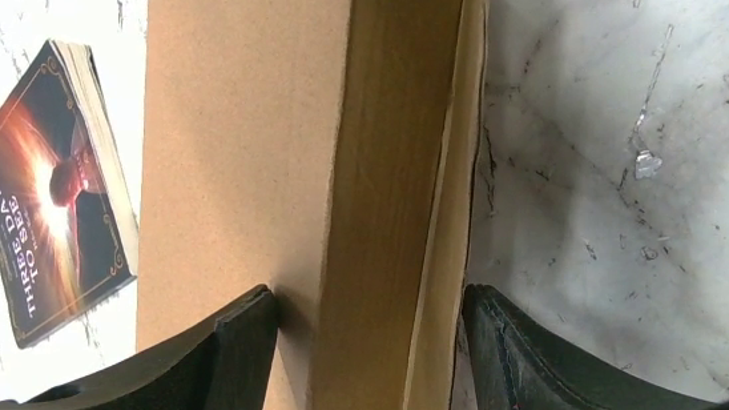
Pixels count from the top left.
Compared with the spot now at the image centre, does the dark book slip out of the picture later or earlier when the camera turns left? Answer: later
In an upside-down mirrored copy of this picture, flipped only top to bottom, which half holds the dark book: right or left? Answer: left
